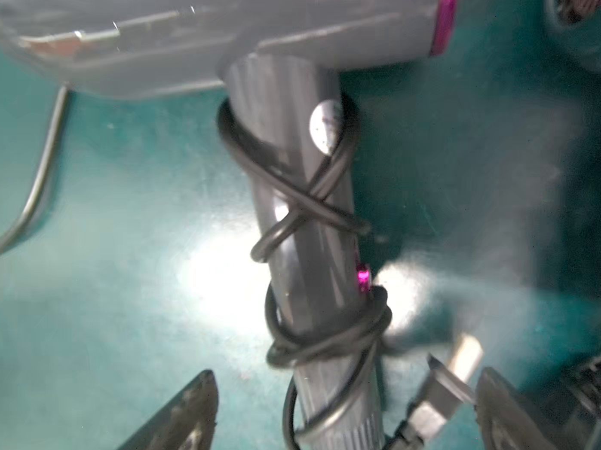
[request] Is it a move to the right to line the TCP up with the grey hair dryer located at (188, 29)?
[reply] no
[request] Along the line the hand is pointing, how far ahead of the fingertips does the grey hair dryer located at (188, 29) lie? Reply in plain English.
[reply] Approx. 0.8 inches.
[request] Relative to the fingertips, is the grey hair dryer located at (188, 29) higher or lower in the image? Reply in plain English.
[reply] The grey hair dryer located at (188, 29) is higher in the image.
